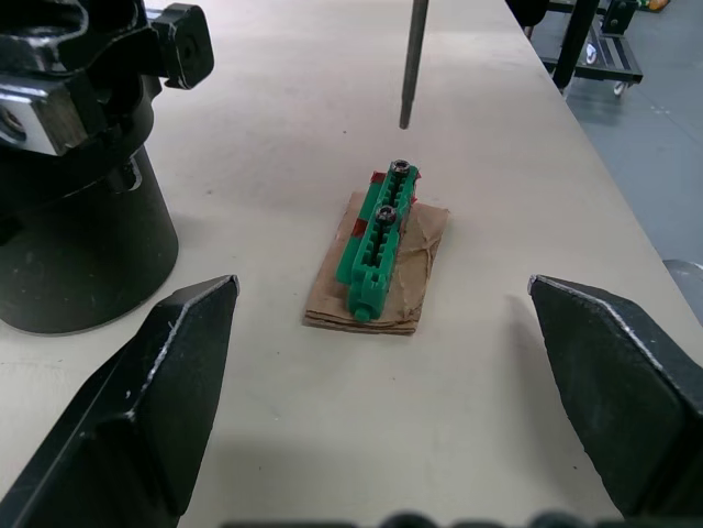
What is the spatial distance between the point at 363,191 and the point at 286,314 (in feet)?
0.17

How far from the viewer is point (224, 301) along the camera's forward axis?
8.8 cm

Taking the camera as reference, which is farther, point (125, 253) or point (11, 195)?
point (125, 253)

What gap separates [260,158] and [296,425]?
97 millimetres

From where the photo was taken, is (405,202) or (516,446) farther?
(405,202)

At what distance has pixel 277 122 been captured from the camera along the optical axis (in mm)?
170

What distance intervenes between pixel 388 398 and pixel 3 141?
82 millimetres

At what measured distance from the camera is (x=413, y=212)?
0.13 meters

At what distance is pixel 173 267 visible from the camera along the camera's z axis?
0.12 meters

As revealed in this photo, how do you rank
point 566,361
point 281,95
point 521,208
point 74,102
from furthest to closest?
point 281,95
point 521,208
point 566,361
point 74,102

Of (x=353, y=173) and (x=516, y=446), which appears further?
(x=353, y=173)

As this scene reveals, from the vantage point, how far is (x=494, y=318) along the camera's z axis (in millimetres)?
108

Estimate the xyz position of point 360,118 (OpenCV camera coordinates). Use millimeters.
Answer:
(4, -58, 175)

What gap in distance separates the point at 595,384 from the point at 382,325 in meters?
0.05

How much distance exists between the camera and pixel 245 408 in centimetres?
9.1

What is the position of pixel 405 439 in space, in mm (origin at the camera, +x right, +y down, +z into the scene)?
(11, 36, 87)

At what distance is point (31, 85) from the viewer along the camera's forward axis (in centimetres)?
5.8

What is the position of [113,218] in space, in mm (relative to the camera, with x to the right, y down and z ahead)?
(-51, -9, 91)

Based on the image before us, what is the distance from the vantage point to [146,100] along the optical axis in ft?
0.29

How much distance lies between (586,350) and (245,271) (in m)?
0.08

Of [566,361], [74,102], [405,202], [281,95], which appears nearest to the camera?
[74,102]

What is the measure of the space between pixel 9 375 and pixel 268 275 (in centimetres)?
6.3

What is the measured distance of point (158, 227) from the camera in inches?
4.25
